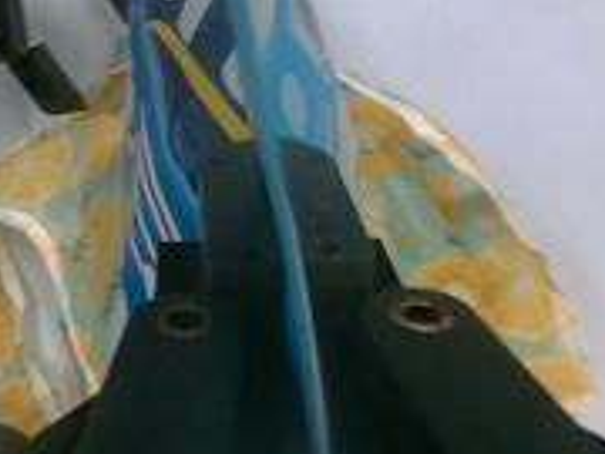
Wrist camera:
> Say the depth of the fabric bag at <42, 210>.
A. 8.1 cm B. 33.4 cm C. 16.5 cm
B
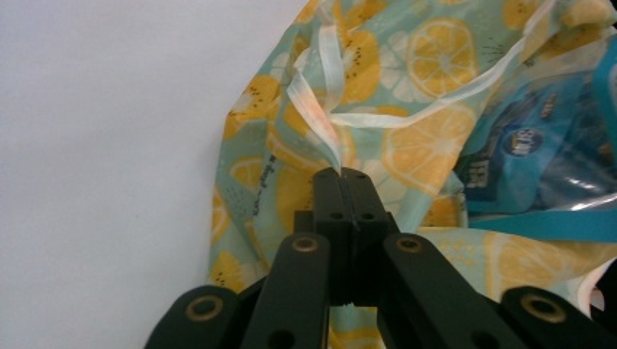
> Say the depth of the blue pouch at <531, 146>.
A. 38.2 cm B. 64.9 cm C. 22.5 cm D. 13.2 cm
D
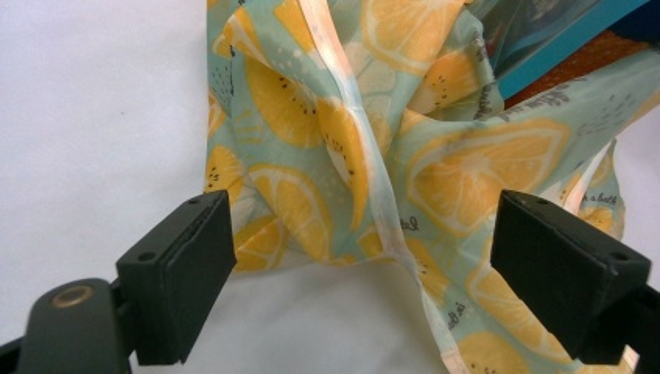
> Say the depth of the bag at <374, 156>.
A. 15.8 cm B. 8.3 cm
B
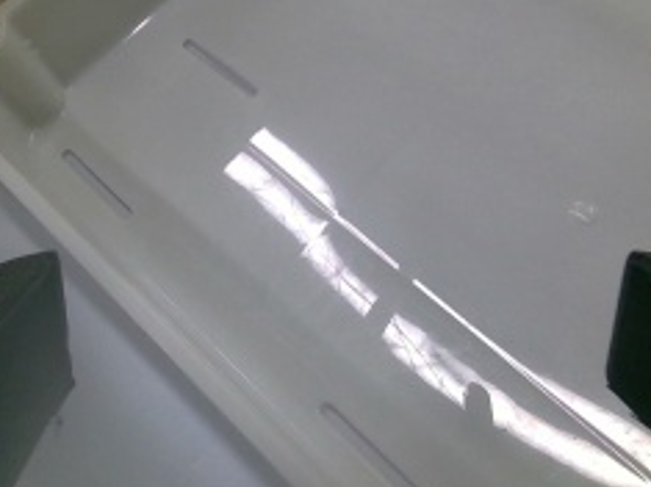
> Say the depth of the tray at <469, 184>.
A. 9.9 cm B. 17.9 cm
B
